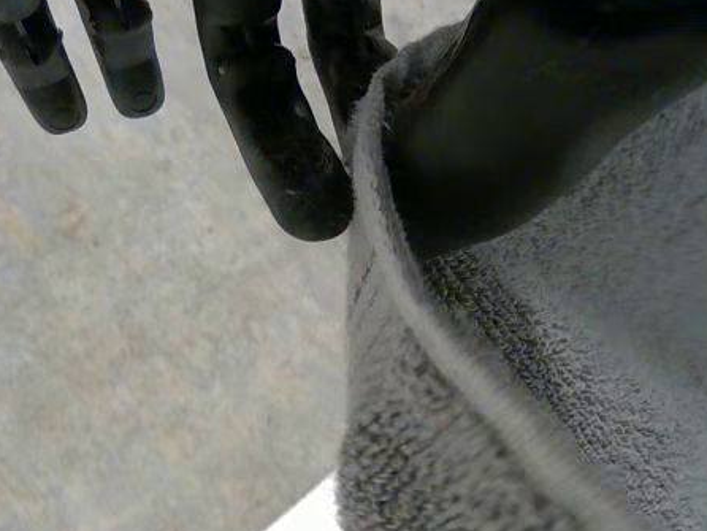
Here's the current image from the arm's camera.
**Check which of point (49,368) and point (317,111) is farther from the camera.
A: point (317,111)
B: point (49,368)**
A

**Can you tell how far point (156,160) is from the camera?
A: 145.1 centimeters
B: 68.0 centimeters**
B

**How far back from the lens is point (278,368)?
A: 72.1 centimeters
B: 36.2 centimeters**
A

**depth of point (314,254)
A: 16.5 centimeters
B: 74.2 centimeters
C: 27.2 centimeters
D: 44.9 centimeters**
B

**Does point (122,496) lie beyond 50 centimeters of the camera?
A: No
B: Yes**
B

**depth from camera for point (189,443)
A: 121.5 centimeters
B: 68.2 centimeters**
B

